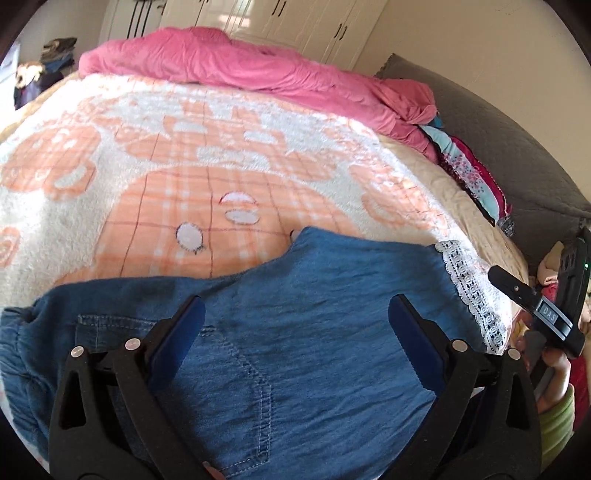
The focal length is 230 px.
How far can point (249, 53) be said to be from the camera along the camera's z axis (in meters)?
0.588

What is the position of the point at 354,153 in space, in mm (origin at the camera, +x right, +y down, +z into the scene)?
(134, -189, 488)

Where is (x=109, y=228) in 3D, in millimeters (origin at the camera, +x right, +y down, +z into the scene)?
(-169, -6, 155)

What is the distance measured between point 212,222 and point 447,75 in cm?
220.5

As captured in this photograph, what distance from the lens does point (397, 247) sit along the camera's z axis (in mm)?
273

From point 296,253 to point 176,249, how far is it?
10.6cm

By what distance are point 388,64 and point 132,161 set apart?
2.354 m

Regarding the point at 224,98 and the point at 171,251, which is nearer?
the point at 171,251

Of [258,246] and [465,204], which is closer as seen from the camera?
[258,246]

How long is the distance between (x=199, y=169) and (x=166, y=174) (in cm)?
4.4

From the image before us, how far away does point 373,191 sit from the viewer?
15.38 inches

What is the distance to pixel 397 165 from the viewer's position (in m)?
0.570

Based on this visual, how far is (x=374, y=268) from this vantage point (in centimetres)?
23.3

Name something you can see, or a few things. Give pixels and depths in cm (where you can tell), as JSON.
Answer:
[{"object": "pants", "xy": [296, 332], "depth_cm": 15.5}, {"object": "pink duvet", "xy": [240, 67], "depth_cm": 55.6}, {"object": "stitched back pocket", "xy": [229, 355], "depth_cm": 12.5}, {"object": "orange-and-white blanket", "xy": [185, 166], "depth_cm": 24.9}, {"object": "gathered waistband", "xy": [19, 351]}, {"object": "green sleeve", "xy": [554, 417]}]

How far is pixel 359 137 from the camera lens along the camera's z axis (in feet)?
2.010

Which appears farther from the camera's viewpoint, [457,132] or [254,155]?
[457,132]

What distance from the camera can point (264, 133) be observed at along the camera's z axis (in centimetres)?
38.9

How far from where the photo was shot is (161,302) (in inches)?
4.94
